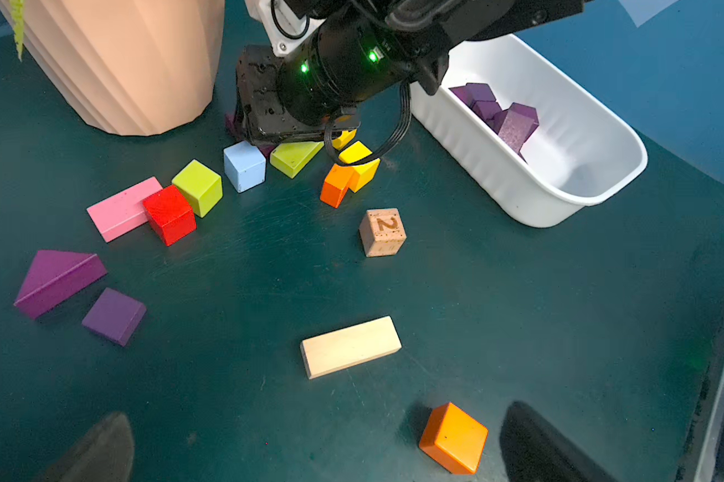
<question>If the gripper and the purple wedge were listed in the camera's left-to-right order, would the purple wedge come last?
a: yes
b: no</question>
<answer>b</answer>
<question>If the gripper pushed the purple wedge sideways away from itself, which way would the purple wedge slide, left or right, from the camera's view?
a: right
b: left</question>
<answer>b</answer>
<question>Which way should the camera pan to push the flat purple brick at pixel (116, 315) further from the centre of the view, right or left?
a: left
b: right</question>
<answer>b</answer>
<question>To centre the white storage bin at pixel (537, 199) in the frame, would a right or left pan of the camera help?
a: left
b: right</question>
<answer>b</answer>
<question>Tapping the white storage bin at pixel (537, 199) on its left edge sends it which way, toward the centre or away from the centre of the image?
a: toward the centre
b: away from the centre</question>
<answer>b</answer>
